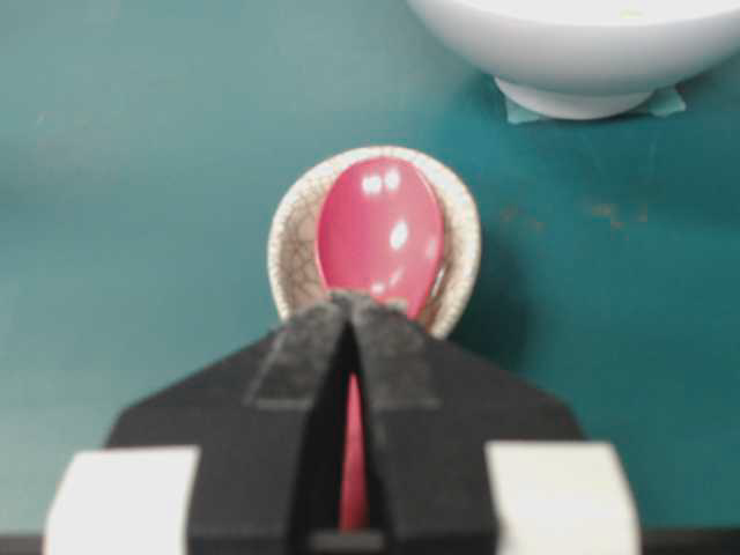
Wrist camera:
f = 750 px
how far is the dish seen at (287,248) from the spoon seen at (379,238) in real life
28mm
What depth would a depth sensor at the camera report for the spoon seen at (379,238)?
223mm
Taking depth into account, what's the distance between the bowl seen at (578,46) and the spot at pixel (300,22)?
170mm
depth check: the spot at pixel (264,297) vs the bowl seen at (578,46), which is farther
the spot at pixel (264,297)
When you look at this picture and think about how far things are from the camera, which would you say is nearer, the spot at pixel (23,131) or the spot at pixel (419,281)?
the spot at pixel (419,281)
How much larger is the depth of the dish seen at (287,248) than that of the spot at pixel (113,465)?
145mm
